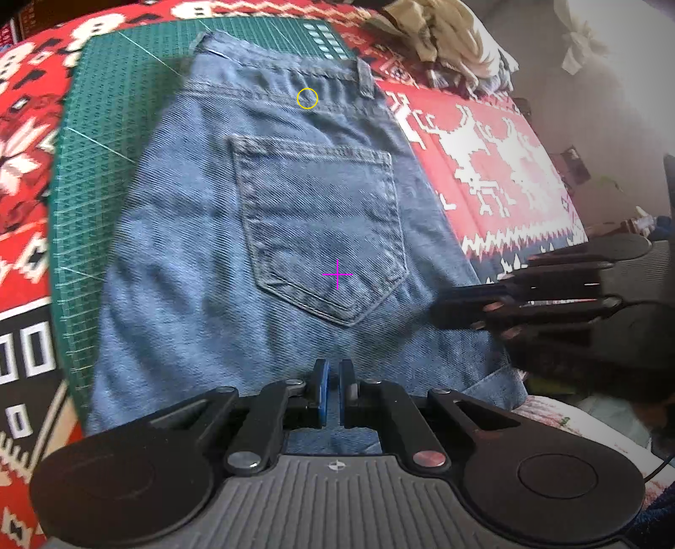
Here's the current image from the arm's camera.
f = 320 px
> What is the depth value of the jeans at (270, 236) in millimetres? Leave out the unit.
179
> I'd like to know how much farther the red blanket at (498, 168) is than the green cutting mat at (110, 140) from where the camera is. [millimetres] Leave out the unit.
161
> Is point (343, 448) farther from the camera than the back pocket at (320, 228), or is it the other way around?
back pocket at (320, 228)
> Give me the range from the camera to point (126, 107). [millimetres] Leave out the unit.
172
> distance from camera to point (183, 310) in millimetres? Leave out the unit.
150
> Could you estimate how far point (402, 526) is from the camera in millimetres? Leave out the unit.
42
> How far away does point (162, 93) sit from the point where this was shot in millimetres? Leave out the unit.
187
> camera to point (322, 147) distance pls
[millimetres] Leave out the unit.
205
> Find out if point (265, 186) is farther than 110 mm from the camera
yes
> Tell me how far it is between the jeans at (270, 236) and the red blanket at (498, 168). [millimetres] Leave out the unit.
301
